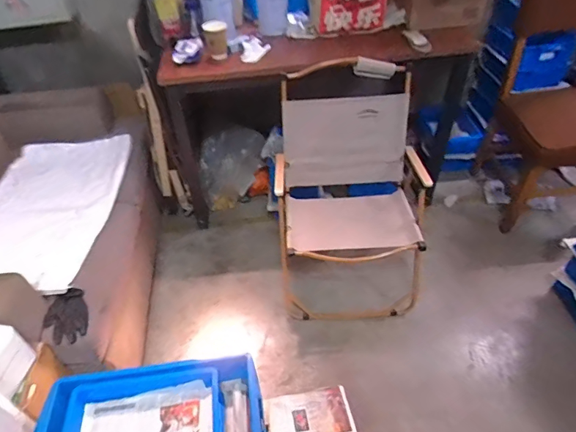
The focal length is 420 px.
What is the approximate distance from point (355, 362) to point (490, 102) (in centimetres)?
147.5

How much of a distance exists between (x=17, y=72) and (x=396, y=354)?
217.9cm

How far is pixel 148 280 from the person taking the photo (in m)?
1.70

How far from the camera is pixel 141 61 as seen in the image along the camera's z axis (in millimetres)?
1485

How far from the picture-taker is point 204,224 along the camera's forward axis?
2119 millimetres

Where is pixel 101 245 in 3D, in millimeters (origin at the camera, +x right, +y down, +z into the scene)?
(-643, 105, 1389)

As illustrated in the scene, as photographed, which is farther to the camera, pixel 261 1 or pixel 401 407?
pixel 261 1

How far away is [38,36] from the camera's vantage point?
195.5cm

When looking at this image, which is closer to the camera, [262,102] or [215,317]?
[215,317]

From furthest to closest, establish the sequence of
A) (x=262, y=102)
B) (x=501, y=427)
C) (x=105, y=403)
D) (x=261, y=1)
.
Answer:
(x=262, y=102)
(x=261, y=1)
(x=501, y=427)
(x=105, y=403)

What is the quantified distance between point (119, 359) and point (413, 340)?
1.08 meters

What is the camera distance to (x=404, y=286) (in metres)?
1.89

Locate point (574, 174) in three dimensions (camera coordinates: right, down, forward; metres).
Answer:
(1.357, -0.186, 2.082)

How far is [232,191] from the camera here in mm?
2145

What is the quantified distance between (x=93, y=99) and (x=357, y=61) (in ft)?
3.75

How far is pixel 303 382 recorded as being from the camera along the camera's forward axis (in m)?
1.46

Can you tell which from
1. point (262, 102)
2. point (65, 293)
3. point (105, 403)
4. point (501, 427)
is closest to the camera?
point (105, 403)

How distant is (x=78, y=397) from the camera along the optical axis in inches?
35.44

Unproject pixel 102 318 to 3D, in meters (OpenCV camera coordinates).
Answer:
(-0.554, 0.308, 1.183)

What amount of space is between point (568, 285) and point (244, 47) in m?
1.49

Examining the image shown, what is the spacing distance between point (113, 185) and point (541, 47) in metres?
1.84

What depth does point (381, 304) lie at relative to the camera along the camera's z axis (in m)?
1.84

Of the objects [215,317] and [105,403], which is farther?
[215,317]
